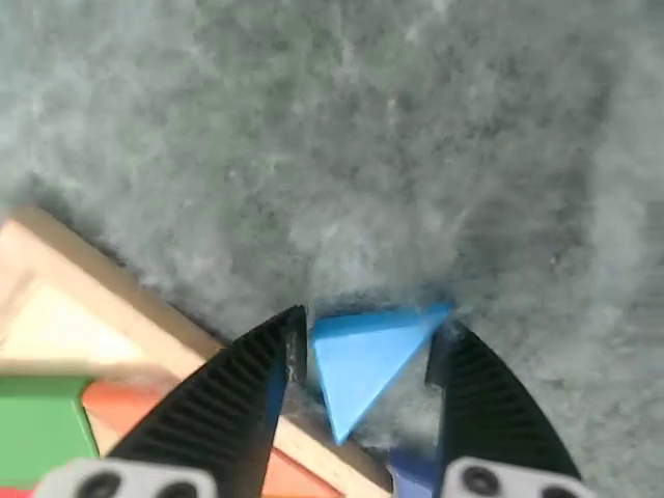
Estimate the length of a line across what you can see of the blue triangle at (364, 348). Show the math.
Physical span ~ 2.3 cm
Edges: (328, 317), (396, 375)
Apparent span = sqrt((396 - 328)**2 + (375 - 317)**2) = 89 px
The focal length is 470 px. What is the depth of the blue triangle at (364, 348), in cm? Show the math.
Depth = focal length * physical span / apparent span = 470 * 2.3 / 89 = 12.1 cm
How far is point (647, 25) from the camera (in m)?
0.090
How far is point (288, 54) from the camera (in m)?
0.098
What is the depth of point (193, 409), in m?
0.090
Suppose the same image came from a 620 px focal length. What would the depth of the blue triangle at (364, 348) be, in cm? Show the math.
Depth = focal length * physical span / apparent span = 620 * 2.3 / 89 = 16.0 cm
